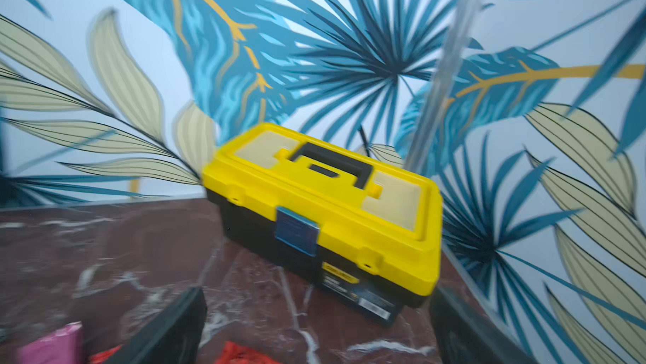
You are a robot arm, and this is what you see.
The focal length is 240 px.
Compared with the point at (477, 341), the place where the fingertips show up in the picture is higher.
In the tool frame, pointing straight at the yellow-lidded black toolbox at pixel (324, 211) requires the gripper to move down.
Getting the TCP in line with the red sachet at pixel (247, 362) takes 8.9 cm to the left and 25.5 cm down.
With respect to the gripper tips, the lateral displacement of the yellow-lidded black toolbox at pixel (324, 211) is 0.8 cm to the right.
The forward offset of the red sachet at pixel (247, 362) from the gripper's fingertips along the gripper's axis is 10.1 cm.
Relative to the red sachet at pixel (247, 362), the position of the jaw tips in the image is higher.
